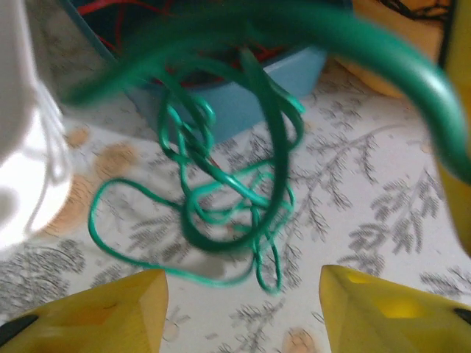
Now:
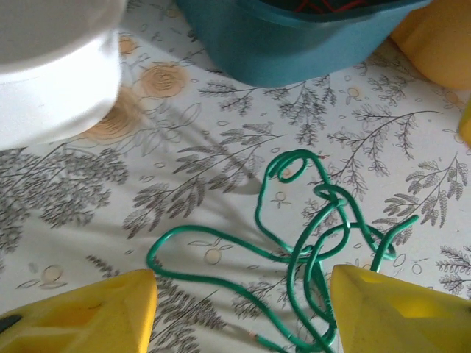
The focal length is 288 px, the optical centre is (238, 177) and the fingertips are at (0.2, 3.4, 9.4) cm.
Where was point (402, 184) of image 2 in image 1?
[368, 212]
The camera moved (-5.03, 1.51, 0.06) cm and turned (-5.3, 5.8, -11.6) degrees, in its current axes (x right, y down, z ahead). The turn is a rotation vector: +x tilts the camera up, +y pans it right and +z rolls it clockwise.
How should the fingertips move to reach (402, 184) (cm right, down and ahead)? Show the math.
In image 1: (368, 212)
Lens distortion: small
Without the rotation = (368, 212) rotated by (5.3, -5.8, 11.6) degrees = (327, 206)
Disparity in x = 327 - 402 = -75 px
Pixels from centre = 327 - 238 = 89 px
Depth = (focal length · move right - pixels from centre · move ahead) / disparity = (288 · (-5.03) - 89 · 0.06) / (-75) = (-1448.64 - 5.34) / (-75) = -1453.98 / (-75) = 19.4 cm
Right of the camera ≈ 11.2 cm
Down from the camera ≈ 0.5 cm
From the fingertips = (right, down, depth) - fingertips = (11.2, 0.5, 19.4) - (0.2, 3.4, 9.4) = (11.0, -2.9, 10.0) cm
If I closed now, would that point be between the fingertips? no
